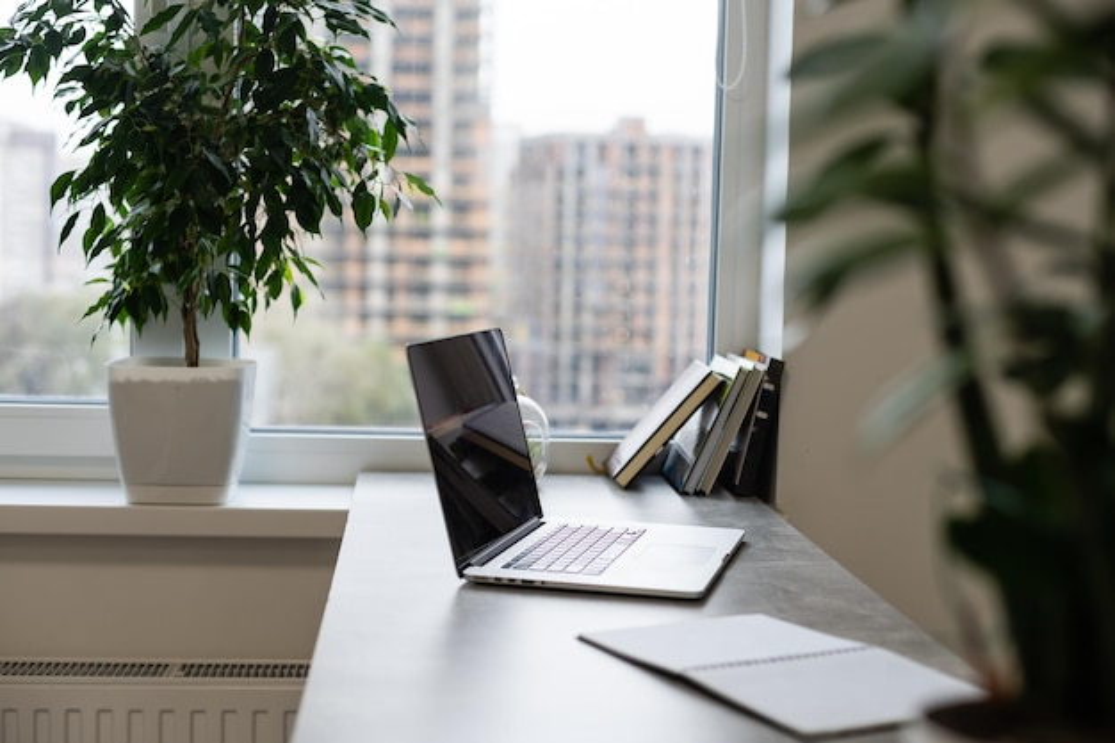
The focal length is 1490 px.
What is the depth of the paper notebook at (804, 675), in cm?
131.5
